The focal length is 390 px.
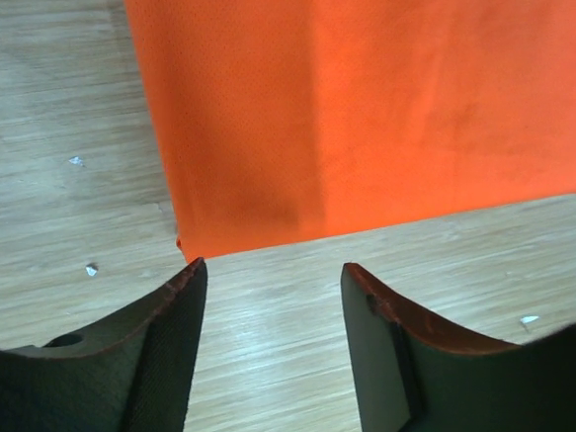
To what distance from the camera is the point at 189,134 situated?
14.6 cm

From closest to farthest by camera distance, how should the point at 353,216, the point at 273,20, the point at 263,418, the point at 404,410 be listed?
1. the point at 404,410
2. the point at 273,20
3. the point at 353,216
4. the point at 263,418

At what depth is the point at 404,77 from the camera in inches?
6.13

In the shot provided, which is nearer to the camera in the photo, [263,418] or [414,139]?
[414,139]

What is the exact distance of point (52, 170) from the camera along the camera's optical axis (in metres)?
0.15

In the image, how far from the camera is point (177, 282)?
119 millimetres

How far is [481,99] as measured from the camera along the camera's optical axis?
167 millimetres

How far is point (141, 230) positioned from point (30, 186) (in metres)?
0.05

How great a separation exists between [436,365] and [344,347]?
20.0 centimetres

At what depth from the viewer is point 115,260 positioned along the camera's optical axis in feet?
0.59

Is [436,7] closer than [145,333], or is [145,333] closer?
[145,333]

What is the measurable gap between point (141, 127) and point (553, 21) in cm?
17.4

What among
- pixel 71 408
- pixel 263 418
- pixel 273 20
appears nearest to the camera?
pixel 71 408

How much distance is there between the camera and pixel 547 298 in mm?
284

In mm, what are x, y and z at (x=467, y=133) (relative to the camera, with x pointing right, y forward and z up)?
(80, 173, 36)

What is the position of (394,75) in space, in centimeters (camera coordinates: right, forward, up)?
(4.2, 15.4, 5.6)

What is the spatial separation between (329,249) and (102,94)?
0.426 feet

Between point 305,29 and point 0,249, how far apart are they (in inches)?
6.13

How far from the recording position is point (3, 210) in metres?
0.16

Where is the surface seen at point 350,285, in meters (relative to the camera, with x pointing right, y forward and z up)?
(0.021, 0.131, -0.023)

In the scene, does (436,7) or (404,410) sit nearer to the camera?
(404,410)

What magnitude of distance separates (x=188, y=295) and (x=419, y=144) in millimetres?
116

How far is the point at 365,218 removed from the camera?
18.2 cm
